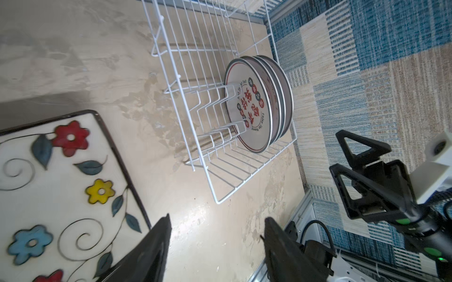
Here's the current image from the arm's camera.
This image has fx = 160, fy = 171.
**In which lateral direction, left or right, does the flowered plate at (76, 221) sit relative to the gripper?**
left

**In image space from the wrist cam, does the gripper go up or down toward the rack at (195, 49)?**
up

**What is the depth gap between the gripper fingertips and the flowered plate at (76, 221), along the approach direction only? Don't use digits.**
eight centimetres

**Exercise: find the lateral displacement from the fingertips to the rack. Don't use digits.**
six centimetres left

